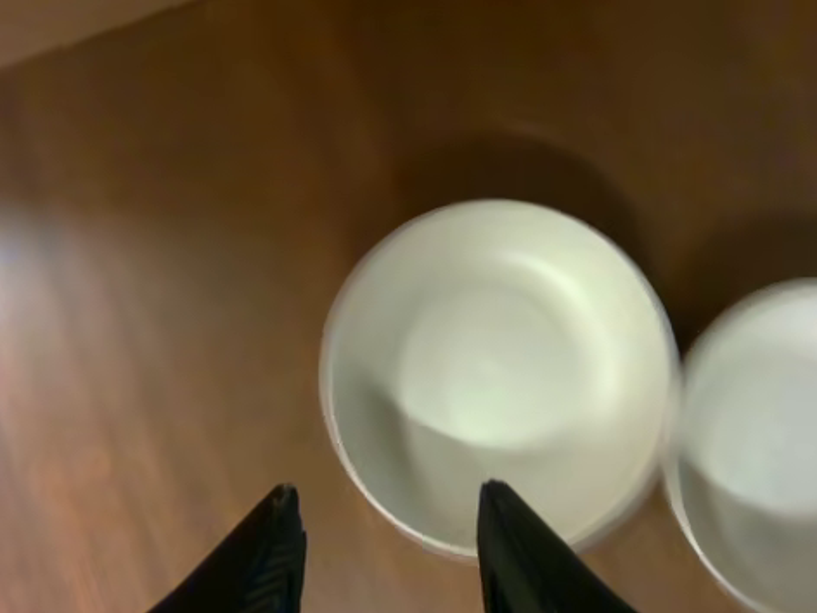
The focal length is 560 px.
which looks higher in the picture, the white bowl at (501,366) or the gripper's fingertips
In the picture, the white bowl at (501,366) appears higher than the gripper's fingertips.

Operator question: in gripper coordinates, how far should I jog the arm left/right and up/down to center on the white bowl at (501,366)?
It's 6.8 cm to the right and 12.0 cm down in the gripper's frame.

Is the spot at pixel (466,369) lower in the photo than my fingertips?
No.

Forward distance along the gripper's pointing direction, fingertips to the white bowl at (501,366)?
Approximately 24.3 cm.

